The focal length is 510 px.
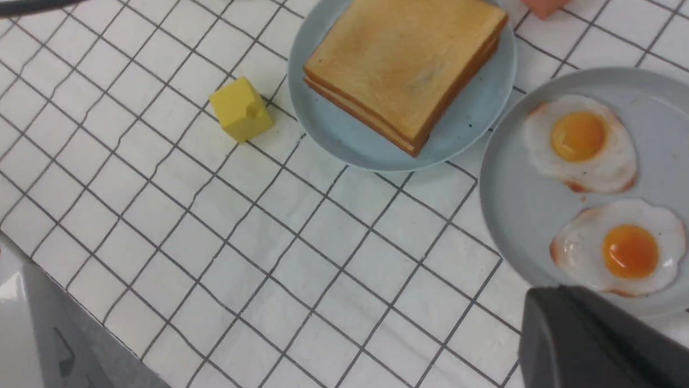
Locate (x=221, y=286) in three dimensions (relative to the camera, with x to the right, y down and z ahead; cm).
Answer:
(-10.2, 7.7, 42.2)

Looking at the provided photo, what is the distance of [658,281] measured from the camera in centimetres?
34.9

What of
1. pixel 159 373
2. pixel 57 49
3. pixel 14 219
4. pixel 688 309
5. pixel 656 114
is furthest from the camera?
pixel 57 49

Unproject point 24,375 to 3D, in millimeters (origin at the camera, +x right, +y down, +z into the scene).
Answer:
(-288, 164, 463)

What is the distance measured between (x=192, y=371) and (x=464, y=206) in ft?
0.829

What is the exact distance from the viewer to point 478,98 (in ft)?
1.356

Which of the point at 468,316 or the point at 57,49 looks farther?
the point at 57,49

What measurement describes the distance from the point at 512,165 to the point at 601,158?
6.3cm

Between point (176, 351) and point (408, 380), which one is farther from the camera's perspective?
point (176, 351)

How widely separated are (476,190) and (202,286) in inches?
9.29

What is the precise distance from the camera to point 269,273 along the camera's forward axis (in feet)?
1.367

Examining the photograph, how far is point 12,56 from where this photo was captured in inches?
20.92

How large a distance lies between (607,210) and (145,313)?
37.4 centimetres

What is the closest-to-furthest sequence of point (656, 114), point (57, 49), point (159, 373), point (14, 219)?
point (656, 114)
point (159, 373)
point (14, 219)
point (57, 49)

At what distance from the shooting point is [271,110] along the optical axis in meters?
0.453

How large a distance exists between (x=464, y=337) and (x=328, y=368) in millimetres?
105

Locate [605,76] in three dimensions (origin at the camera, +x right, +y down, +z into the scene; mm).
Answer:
(197, -89, 384)

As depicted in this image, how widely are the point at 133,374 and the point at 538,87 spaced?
0.489 meters

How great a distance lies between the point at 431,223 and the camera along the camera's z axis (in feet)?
1.306

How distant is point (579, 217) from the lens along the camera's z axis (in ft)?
1.209

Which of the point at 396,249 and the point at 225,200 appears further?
the point at 225,200

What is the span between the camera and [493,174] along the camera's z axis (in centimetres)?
39.0

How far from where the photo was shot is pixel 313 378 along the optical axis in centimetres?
38.8
